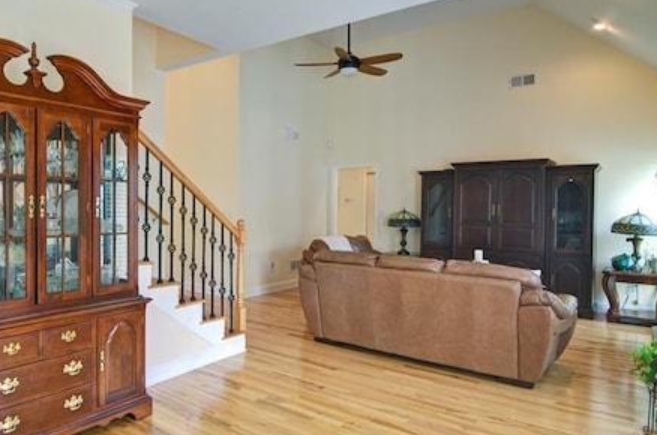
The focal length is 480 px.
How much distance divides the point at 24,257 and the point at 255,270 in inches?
202

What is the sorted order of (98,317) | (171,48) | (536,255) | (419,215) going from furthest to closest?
(419,215) → (536,255) → (171,48) → (98,317)

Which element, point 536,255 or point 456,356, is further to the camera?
point 536,255

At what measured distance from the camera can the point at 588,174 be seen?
6.52 meters

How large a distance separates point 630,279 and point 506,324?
307cm

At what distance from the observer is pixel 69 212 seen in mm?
2760

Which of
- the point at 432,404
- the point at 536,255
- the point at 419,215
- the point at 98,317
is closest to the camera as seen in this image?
the point at 98,317

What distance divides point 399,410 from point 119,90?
3.06 meters

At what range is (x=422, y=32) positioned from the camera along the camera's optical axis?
322 inches

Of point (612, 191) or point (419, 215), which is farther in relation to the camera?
point (419, 215)

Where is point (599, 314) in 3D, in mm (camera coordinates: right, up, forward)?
(3428, -1237, 6629)

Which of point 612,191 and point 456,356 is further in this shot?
point 612,191

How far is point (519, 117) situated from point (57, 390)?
22.6 feet

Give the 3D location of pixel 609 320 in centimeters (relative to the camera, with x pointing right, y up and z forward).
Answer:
(338, -124, 630)

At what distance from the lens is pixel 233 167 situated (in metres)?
7.12

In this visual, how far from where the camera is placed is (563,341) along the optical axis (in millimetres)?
4220

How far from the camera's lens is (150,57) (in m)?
4.95

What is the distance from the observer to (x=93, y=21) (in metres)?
3.21

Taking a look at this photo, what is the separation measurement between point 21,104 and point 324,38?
688 centimetres

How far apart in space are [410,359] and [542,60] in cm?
494

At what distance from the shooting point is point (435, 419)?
132 inches

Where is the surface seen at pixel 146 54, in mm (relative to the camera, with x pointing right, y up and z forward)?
(-1935, 1724, 4938)

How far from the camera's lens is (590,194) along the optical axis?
6.51 m
